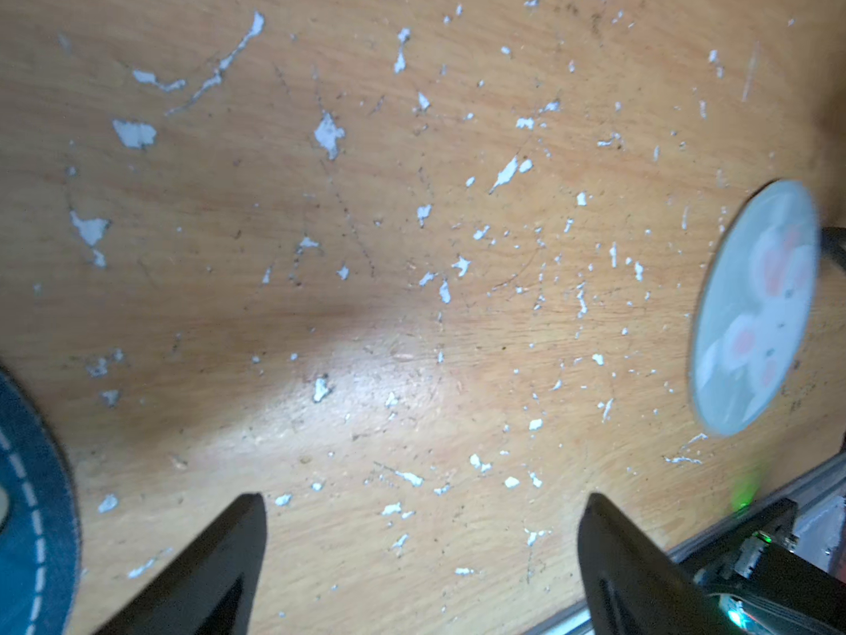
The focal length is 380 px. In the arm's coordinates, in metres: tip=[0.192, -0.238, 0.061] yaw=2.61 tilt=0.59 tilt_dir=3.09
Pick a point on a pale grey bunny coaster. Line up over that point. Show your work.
Pale grey bunny coaster: pixel (754, 312)
Going straight down, the gripper lands at: (333, 415)
Offset right in the picture ~ 0.315 m
Offset up in the picture ~ -0.005 m (as if seen from straight overhead; perspective puts the point's pixel above the landing spot)
Picture right, in the arm's axes = (cos(yaw), sin(yaw)) = (cos(2.61), sin(2.61)) = (-0.862, 0.507)
Picture up, in the arm's axes = (-sin(yaw), cos(yaw)) = (-0.507, -0.862)
Move = offset right * picture right + offset up * picture up = 0.315 * (-0.862, 0.507) + (-0.005) * (-0.507, -0.862) = (-0.269, 0.164) m
Goal = tip + move = (0.192, -0.238) + (-0.269, 0.164) = (-0.077, -0.074) m
Distance to move = sqrt((-0.269)**2 + 0.164**2) = 0.315 m
Lined up before moving (within 0.02 m)? 0.315 >= 0.02, so no
